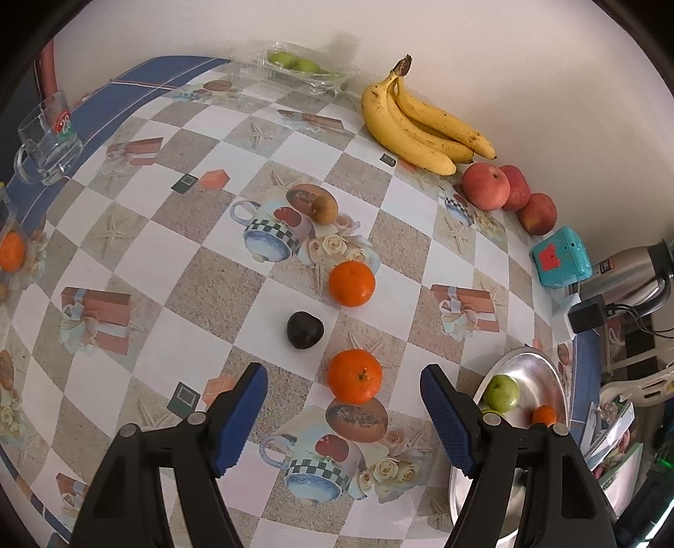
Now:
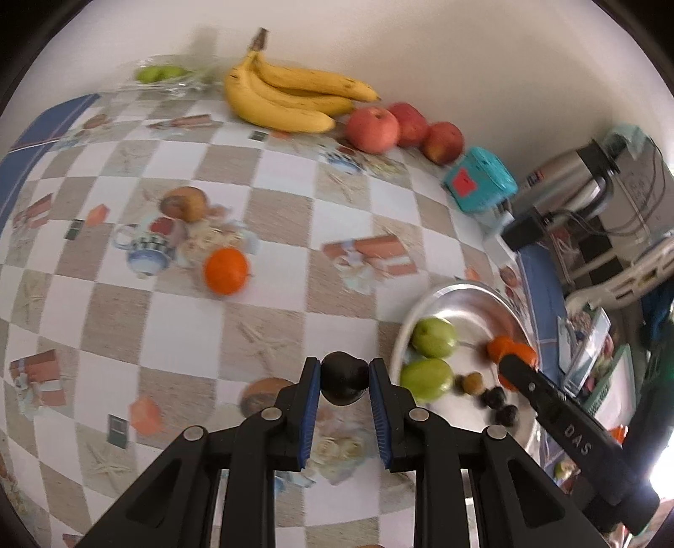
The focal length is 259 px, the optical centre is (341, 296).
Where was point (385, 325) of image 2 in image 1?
[465, 372]
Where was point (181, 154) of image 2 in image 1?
[314, 152]
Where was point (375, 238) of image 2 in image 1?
[473, 291]
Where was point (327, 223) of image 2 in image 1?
[439, 265]
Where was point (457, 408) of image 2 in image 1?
hidden
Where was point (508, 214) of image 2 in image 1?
[577, 296]
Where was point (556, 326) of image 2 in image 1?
[588, 410]
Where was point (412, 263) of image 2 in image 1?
[496, 322]
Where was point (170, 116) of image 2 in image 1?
[301, 109]
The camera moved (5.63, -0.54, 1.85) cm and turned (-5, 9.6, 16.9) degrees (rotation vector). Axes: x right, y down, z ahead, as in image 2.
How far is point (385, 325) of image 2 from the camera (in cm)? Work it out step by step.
Match in image 1: (465, 372)
Lens distortion: too large to triangulate
Estimated depth ≈ 23.5 cm
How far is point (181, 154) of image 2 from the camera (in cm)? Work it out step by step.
Match in image 1: (314, 152)
Lens distortion: too large to triangulate
Estimated depth ≈ 21.8 cm
